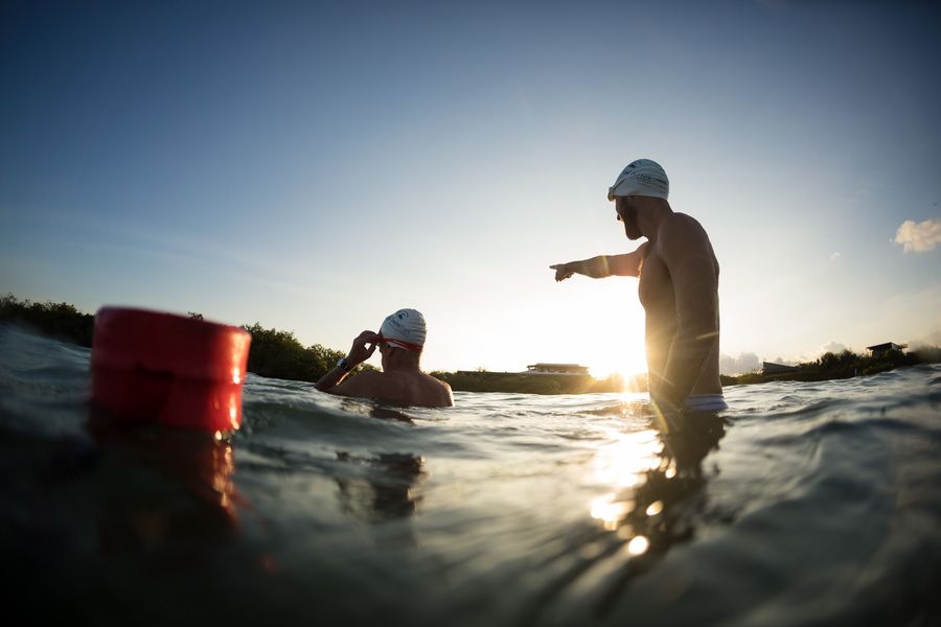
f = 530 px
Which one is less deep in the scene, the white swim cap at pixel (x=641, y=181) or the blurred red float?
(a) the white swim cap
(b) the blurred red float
(b)
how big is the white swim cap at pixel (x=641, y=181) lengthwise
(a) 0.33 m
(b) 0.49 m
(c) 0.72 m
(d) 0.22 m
(d)
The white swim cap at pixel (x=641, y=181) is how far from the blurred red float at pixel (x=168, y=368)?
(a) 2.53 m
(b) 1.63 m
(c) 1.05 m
(b)
